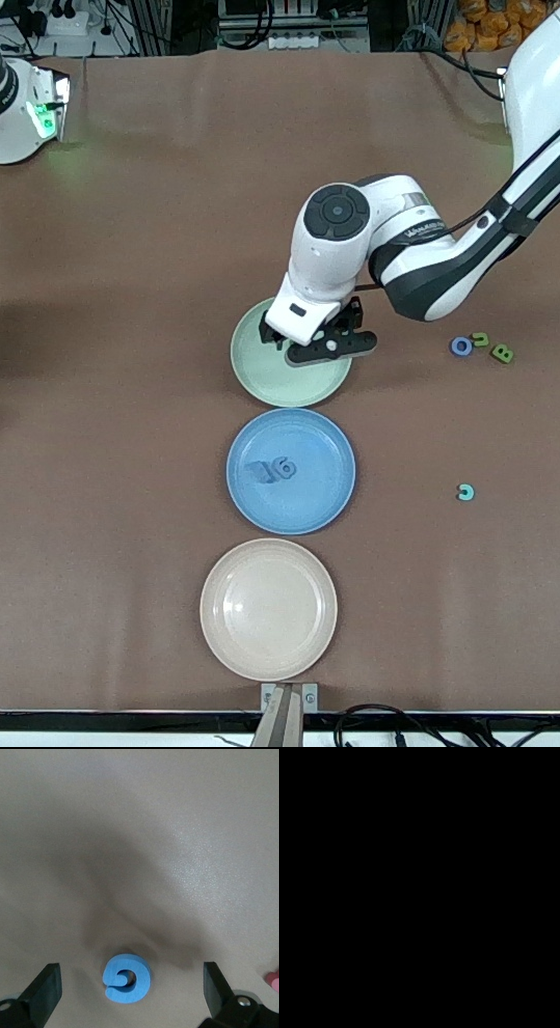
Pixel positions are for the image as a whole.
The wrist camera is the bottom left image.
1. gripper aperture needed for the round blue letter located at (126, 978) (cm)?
3.1 cm
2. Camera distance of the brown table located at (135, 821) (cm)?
15.3 cm
